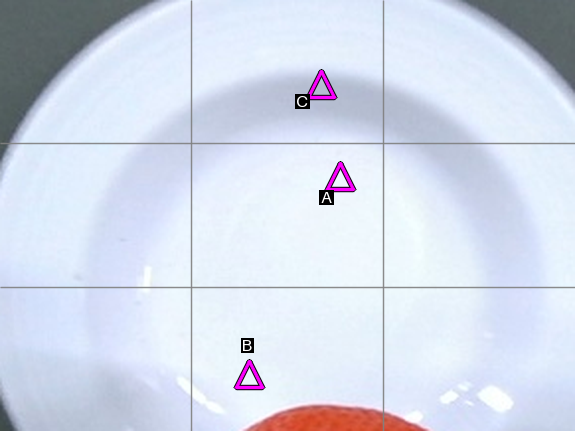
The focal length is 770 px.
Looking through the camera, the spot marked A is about 11.3 inches away.
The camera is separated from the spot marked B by 11.9 inches.
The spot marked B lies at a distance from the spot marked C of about 4.5 inches.
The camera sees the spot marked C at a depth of 10.8 inches.
